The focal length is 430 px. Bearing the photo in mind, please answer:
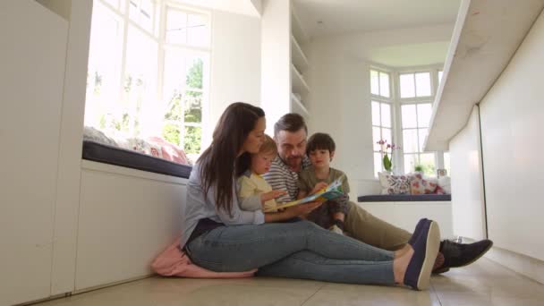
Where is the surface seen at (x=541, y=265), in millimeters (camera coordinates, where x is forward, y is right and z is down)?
(1448, 908, 378)

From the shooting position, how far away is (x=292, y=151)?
2.09 meters

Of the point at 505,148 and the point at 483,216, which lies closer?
the point at 505,148

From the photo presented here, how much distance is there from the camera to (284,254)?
1601mm

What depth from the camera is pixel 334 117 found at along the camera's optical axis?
19.9ft

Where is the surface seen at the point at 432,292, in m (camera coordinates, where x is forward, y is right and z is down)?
(1.35, 0.50, 0.44)

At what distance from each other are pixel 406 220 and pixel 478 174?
331cm

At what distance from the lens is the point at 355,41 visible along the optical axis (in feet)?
19.9

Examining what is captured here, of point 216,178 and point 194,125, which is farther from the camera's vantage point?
point 194,125

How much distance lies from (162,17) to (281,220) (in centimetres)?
368

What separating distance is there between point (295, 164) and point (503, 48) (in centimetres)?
104

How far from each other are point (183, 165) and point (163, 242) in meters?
0.37

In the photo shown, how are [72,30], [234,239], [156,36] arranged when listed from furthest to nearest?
[156,36] → [234,239] → [72,30]

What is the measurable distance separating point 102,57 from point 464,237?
3.15 metres

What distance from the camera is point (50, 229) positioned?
117cm

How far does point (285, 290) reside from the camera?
1350mm

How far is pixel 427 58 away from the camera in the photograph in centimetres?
634

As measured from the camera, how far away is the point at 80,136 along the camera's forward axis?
1282 millimetres

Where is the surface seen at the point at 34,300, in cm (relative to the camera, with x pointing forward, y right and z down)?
(112, -62, 38)

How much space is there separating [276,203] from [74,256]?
795 mm

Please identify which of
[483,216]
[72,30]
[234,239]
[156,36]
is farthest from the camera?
[156,36]

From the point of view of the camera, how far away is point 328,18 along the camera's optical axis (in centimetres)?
561

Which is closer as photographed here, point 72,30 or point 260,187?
point 72,30
